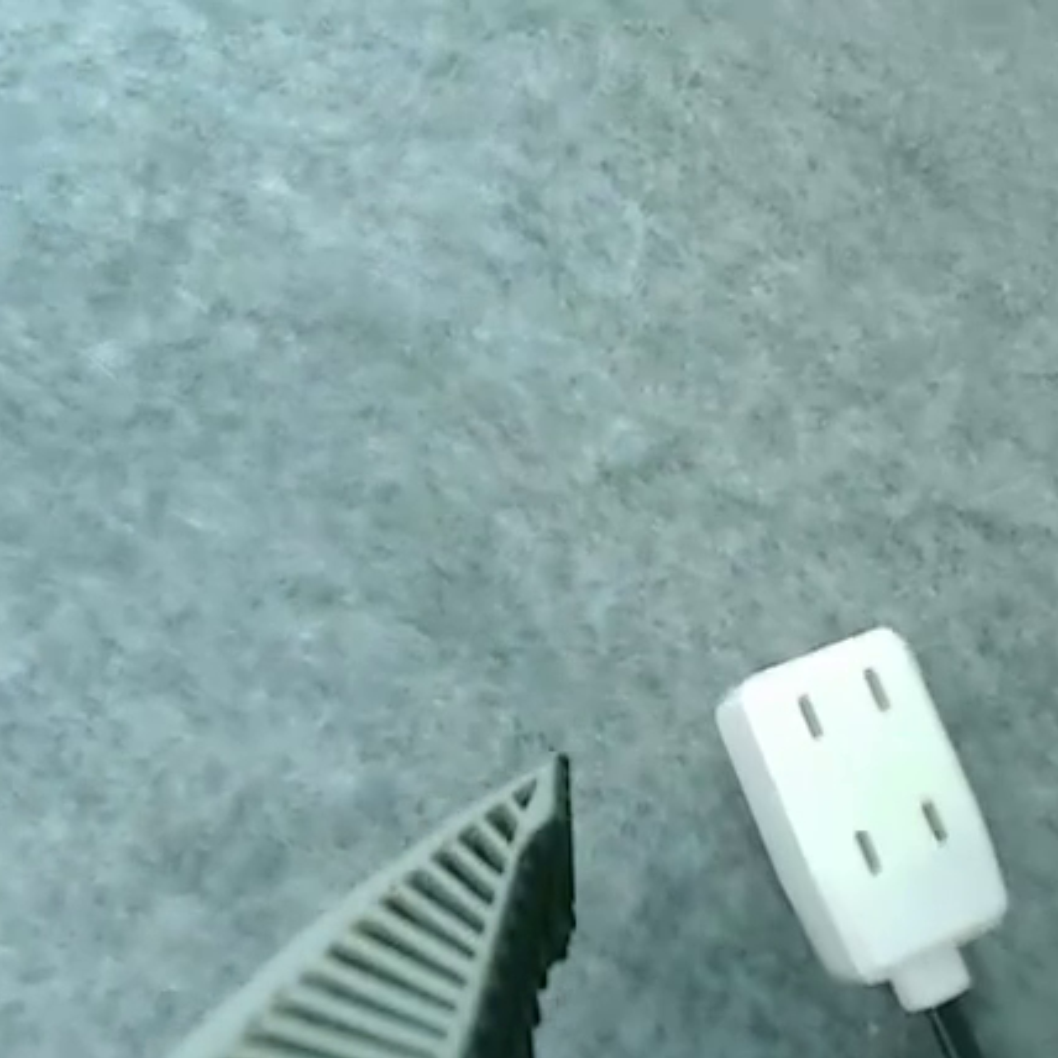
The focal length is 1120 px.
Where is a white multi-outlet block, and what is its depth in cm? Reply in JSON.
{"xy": [846, 760], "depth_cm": 14.1}
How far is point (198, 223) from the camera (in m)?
0.156
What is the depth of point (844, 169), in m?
0.185
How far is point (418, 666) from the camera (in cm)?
15.0
